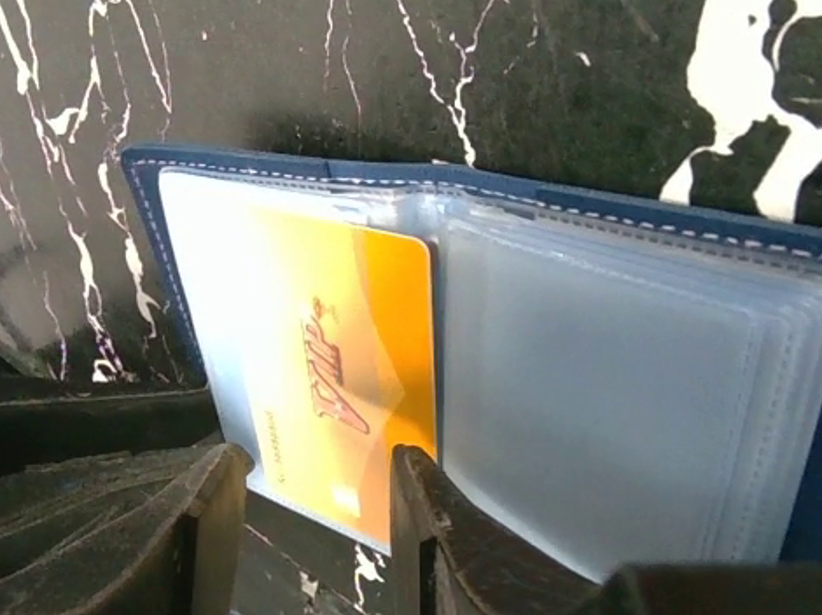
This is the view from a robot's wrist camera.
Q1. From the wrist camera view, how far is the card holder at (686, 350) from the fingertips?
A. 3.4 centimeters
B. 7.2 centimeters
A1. B. 7.2 centimeters

